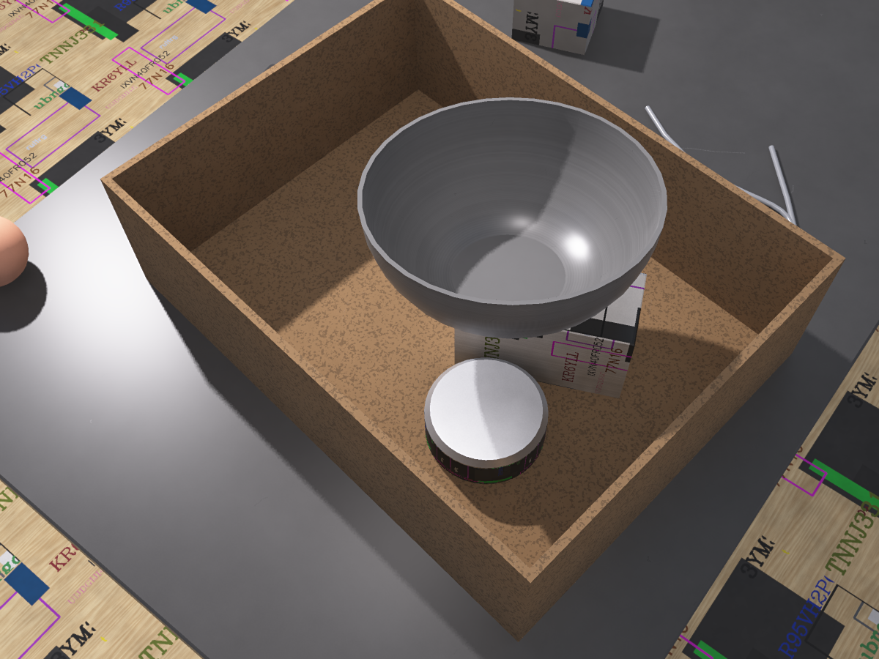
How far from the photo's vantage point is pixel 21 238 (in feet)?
2.48

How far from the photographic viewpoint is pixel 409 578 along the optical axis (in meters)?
0.65

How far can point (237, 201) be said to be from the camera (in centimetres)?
79.3

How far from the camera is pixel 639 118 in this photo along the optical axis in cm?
86.4

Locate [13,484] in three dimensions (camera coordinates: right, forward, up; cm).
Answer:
(-29.7, 68.7, -10.8)

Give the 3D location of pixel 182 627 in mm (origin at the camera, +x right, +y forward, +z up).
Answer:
(-165, 632, -192)

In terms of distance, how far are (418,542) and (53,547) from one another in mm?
1124

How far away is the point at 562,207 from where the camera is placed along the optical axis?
0.69 meters

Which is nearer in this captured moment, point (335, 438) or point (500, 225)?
point (335, 438)

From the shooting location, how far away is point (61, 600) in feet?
5.03

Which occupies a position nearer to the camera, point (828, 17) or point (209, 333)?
point (209, 333)

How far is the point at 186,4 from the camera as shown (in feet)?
7.44

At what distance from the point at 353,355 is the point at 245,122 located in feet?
0.64

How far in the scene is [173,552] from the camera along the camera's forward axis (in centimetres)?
65.9

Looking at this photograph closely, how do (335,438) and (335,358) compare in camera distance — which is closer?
(335,438)

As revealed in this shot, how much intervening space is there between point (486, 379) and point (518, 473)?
0.223 feet

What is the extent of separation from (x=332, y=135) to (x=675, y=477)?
1.301 feet
